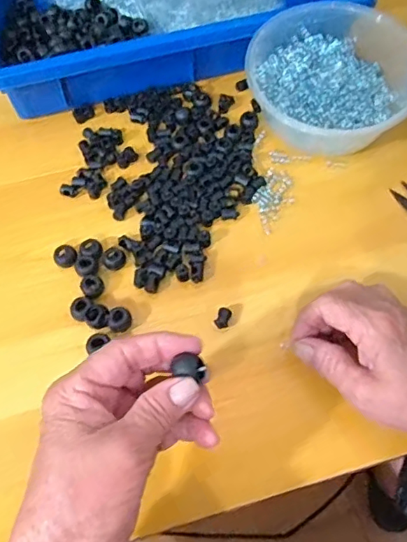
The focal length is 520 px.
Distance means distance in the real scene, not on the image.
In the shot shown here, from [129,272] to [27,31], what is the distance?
0.942ft

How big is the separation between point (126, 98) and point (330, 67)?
7.37 inches

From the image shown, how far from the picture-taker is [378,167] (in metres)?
0.457

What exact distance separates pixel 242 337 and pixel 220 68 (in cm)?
31.1

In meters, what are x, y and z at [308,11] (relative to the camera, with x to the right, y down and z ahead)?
(0.091, -0.226, 0.453)

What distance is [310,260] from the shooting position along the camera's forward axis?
402mm

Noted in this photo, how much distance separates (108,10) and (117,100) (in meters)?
0.118

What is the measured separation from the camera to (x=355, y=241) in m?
0.409

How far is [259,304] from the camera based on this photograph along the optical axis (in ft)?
1.261

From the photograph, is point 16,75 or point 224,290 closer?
point 224,290

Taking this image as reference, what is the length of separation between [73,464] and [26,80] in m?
0.340

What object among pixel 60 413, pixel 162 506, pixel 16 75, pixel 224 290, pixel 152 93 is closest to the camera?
pixel 60 413

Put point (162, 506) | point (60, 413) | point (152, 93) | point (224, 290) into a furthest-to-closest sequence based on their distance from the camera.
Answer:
point (152, 93)
point (224, 290)
point (162, 506)
point (60, 413)

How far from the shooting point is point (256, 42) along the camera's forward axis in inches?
17.52

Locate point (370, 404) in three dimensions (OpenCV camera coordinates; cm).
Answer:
(9.7, 7.7, 31.1)

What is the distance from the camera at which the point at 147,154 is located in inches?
18.00

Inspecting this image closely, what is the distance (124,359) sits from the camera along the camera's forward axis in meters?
0.265

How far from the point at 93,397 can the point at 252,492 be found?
0.131 m

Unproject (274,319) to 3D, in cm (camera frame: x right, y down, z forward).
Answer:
(5.1, 3.5, 37.9)

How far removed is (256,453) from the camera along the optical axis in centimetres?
34.0

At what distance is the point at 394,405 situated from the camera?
0.306 metres

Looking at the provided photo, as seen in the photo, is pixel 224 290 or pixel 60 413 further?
pixel 224 290
